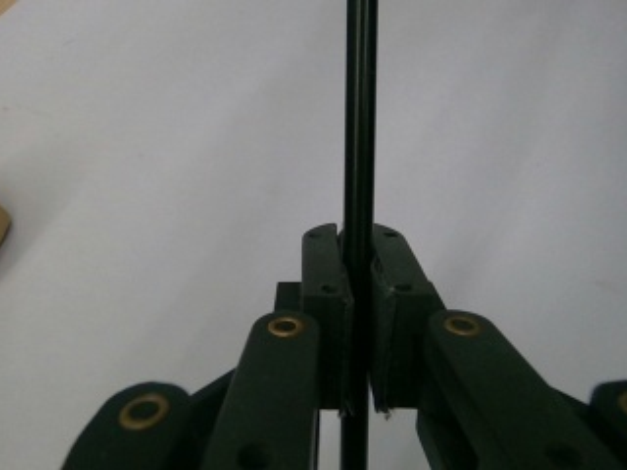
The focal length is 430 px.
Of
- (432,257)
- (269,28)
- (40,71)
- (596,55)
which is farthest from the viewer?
(40,71)

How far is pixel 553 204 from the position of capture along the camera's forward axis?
0.162 metres

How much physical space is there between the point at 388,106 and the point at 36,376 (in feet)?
0.641

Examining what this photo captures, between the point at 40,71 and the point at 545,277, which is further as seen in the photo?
the point at 40,71

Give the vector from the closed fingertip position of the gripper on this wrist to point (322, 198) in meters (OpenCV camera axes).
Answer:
(-0.004, -0.023, 0.071)

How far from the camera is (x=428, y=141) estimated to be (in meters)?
0.187

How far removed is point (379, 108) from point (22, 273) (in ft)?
0.620

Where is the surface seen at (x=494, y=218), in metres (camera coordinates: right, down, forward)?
(0.070, -0.006, 0.165)

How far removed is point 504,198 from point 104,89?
0.756ft

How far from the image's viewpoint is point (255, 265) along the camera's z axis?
0.582ft

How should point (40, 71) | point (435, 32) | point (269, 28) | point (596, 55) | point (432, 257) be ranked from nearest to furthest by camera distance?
point (432, 257) → point (596, 55) → point (435, 32) → point (269, 28) → point (40, 71)

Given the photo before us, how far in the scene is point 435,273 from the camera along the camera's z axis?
16.0 centimetres

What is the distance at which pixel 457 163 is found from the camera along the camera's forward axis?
17.9 centimetres

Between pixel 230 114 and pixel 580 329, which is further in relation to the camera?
pixel 230 114

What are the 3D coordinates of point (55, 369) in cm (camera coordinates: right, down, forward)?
(-10.8, 5.6, 17.6)

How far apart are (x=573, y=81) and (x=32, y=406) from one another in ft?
0.870

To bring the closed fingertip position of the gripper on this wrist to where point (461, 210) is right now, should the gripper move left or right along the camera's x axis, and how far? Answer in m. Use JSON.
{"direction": "right", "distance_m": 0.051}

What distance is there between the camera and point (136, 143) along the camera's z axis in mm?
226

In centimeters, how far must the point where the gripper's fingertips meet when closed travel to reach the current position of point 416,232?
6.5

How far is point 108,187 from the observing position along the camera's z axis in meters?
0.216

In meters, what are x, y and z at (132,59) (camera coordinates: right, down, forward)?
(-0.112, -0.109, 0.261)

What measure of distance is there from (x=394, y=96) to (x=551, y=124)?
0.068 m

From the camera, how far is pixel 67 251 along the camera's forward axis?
0.203 metres

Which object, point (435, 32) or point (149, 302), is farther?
point (435, 32)

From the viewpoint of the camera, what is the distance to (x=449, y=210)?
170mm

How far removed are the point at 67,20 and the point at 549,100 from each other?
0.314 m

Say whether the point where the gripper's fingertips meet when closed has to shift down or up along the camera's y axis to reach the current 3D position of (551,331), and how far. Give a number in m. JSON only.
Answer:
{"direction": "down", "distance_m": 0.025}
